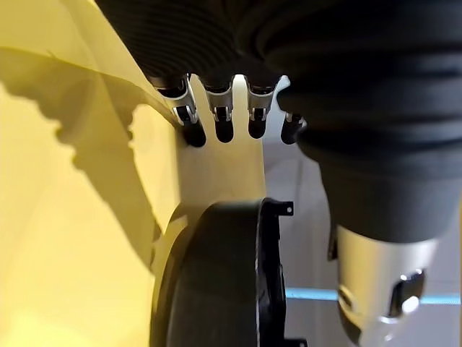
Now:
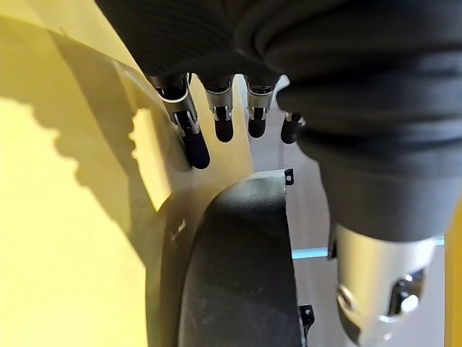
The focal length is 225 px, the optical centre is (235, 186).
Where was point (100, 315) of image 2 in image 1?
out of view
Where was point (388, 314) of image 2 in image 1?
on the gripper
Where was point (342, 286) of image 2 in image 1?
on the gripper
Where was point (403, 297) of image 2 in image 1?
on the gripper
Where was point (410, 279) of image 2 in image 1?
on the gripper
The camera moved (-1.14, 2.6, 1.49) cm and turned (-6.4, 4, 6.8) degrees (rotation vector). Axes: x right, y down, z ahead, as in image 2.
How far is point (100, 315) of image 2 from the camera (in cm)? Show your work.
In image 1: out of view, so can't triangulate
Depth ~ 8.2 cm
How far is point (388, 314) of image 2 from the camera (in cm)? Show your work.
In image 1: it moves with the camera, so can't triangulate
Depth ~ 7.3 cm
